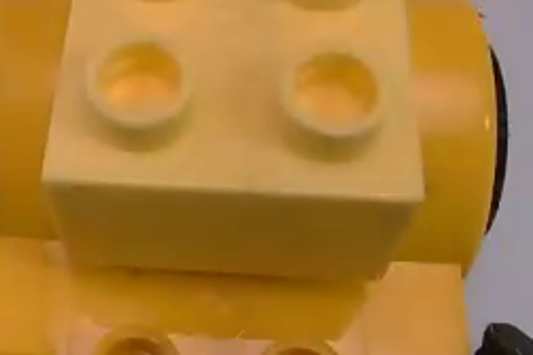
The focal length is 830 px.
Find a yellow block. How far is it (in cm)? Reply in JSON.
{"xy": [234, 120], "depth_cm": 7.2}
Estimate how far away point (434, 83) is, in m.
0.089
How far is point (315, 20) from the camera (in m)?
0.078
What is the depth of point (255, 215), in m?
0.073
